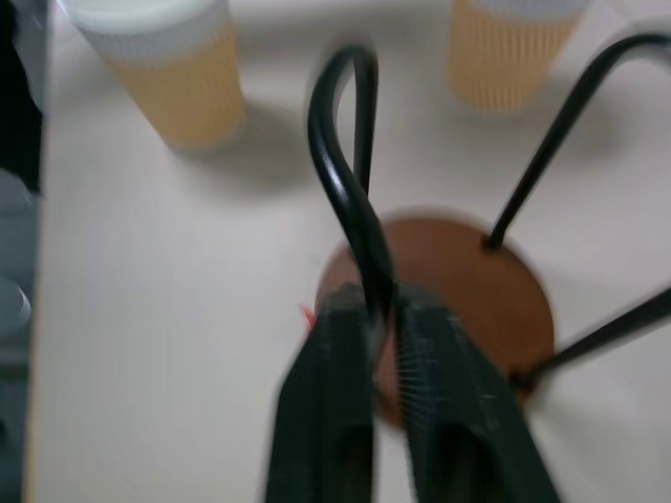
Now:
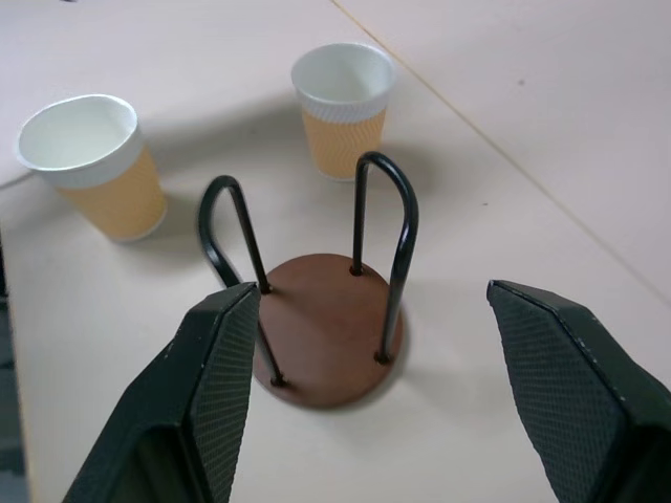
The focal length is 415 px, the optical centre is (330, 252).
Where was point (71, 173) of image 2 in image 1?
[124, 38]
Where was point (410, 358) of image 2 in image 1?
[556, 389]
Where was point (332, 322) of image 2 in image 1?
hidden
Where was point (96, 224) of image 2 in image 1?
[154, 124]
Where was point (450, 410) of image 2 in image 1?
[613, 480]
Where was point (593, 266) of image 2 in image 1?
out of view
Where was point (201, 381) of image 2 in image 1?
on the gripper
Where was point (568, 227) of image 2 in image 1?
out of view
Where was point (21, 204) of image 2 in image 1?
[74, 89]
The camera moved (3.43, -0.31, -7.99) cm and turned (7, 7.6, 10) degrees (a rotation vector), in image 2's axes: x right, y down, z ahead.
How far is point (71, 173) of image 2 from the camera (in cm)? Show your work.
In image 1: (124, 38)
Lens distortion: small
Without the rotation = (124, 38) rotated by (-7, -7.6, -10) degrees = (31, 128)
Shift in y = 128 - 173 = -45 px
Pixels from centre = 128 - 252 = -124 px
Depth = (focal length × move down - pixels from centre × move ahead) / shift = (415 × (-0.31) - (-124) × (-7.99)) / (-45) = (-128.65 - 990.76) / (-45) = -1119.41 / (-45) = 24.9 cm
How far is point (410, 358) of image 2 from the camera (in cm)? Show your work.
In image 1: (556, 389)
Lens distortion: small
Without the rotation = (556, 389) rotated by (-7, -7.6, -10) degrees = (521, 400)
Shift in x = 521 - 410 = 111 px
Pixels from centre = 521 - 330 = 191 px
Depth = (focal length × move right - pixels from centre × move ahead) / shift = (415 × 3.43 - 191 × (-7.99)) / 111 = (1423.45 - (-1526.09)) / 111 = 2949.54 / 111 = 26.6 cm
